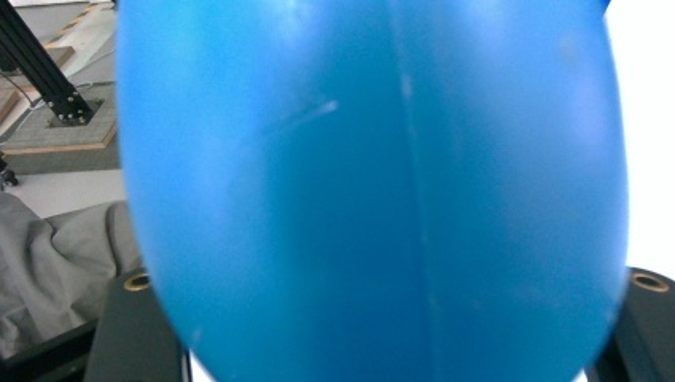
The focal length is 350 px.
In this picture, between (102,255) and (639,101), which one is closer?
(639,101)

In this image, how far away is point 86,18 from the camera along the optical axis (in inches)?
84.71

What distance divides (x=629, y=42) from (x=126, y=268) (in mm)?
508

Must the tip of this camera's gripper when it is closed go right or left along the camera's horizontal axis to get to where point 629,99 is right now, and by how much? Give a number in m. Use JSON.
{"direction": "right", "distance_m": 0.219}

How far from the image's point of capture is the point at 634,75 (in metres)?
0.286

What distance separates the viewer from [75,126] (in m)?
1.366

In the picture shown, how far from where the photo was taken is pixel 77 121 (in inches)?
54.29

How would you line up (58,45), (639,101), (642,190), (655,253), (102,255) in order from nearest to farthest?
(655,253), (642,190), (639,101), (102,255), (58,45)

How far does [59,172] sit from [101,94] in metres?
0.450

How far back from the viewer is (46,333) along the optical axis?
0.940ft

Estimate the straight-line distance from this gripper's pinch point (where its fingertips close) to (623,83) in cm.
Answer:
29.7

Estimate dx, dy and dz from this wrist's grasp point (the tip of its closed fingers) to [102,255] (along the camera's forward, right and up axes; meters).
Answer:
(0.187, -0.213, -0.047)

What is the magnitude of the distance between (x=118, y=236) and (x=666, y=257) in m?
0.394

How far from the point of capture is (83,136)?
1320 mm

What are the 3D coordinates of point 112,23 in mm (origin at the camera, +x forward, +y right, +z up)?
(2074, -1355, 1023)

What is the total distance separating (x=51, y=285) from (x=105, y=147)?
1235 mm

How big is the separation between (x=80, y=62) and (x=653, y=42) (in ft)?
7.325

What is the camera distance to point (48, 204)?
1140 millimetres

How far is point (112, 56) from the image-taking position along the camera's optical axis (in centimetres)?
178.5

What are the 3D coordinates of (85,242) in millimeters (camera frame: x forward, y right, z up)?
(303, -221, -45)

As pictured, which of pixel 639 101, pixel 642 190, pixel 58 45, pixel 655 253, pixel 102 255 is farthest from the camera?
pixel 58 45

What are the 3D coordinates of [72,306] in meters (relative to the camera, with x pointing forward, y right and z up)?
(0.274, -0.211, -0.092)

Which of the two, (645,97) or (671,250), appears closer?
(671,250)

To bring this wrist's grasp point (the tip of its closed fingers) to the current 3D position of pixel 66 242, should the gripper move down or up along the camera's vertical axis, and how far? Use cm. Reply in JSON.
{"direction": "down", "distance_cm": 3.7}

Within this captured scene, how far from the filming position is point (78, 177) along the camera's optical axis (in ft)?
3.966

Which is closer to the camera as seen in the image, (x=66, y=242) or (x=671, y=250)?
(x=671, y=250)

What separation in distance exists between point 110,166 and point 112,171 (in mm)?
30
